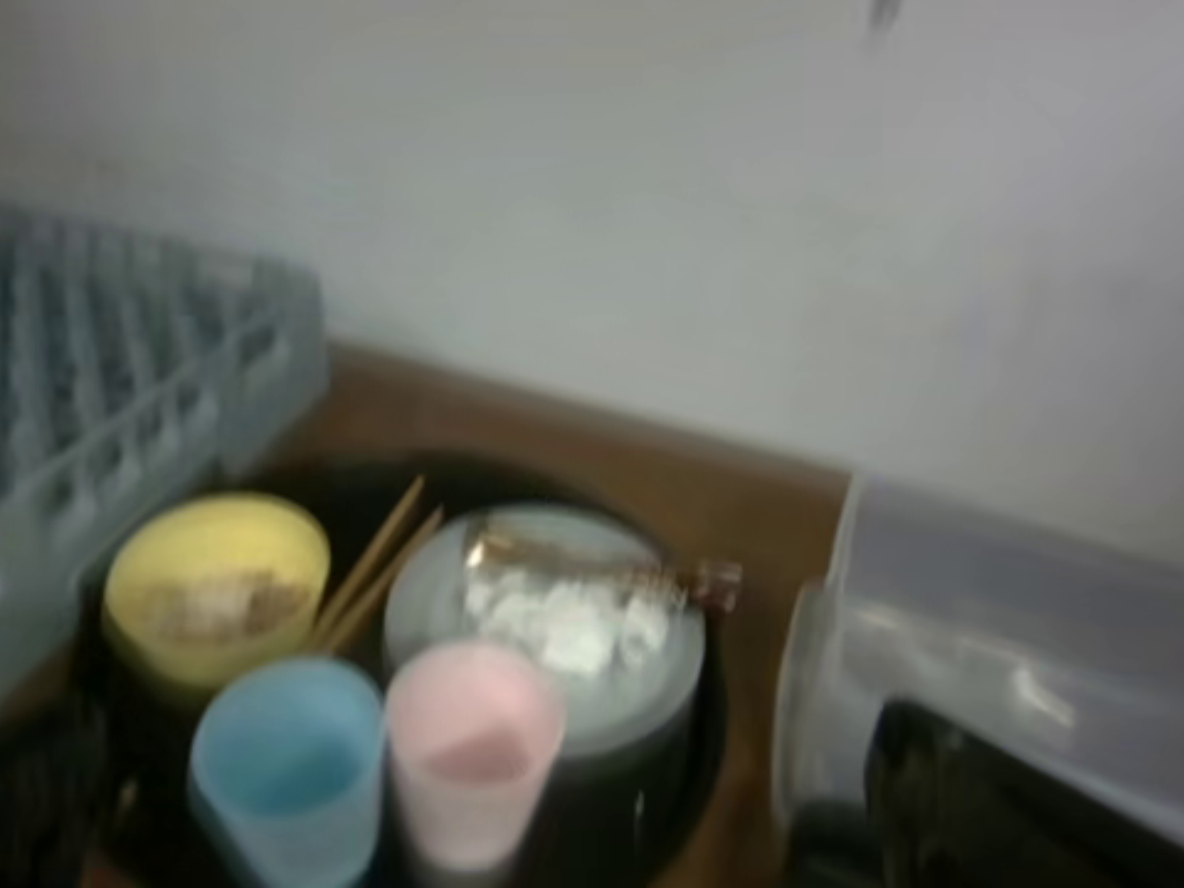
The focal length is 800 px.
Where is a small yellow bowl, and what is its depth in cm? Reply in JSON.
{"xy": [238, 531], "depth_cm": 50.0}
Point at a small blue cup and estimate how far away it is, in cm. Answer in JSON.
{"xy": [287, 741], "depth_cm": 35.8}
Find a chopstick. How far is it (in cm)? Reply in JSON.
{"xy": [331, 642], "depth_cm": 47.1}
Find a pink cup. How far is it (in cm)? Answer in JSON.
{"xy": [474, 711], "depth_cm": 37.3}
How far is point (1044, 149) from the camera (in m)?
0.499
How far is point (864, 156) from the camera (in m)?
0.540
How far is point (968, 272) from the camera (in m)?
0.553
